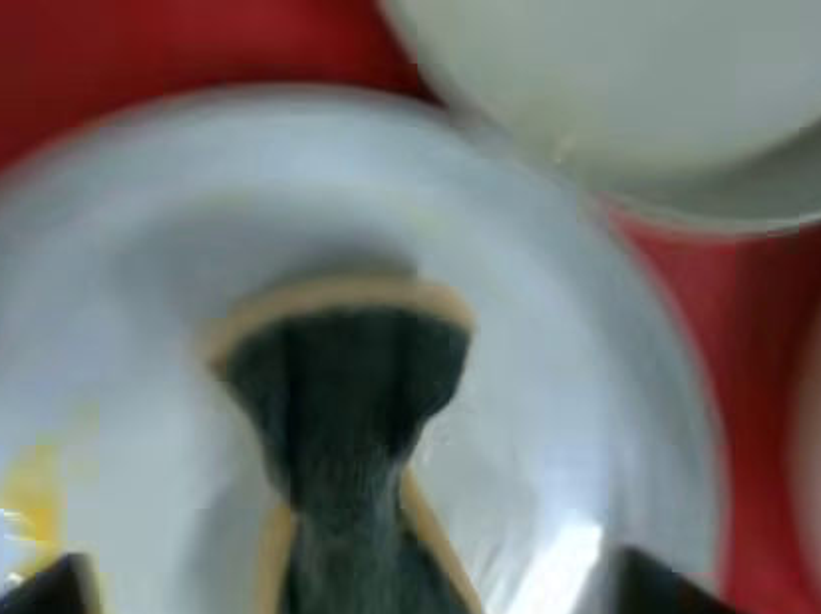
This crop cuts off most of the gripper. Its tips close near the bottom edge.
With 0.1 meters more along my pointing direction, would I still be short of the white plate at <227, 191>? Format: JSON Answer: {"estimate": false}
Robot, how far forward along the tool axis is the sponge from your fingertips, in metres? Format: JSON Answer: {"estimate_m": 0.034}
Determine if the white plate at <227, 191> is positioned left of the end effector. Format: JSON Answer: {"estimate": true}
Is the pointing axis of your fingers within 0.01 meters of the sponge? Format: JSON Answer: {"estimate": false}
